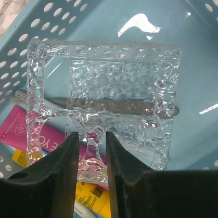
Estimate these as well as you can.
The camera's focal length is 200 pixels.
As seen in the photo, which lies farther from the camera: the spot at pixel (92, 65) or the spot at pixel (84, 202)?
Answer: The spot at pixel (84, 202), I'd say.
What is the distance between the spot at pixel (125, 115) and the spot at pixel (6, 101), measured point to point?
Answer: Close to 16.1 cm.
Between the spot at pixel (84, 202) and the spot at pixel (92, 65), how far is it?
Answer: About 16.5 cm apart.
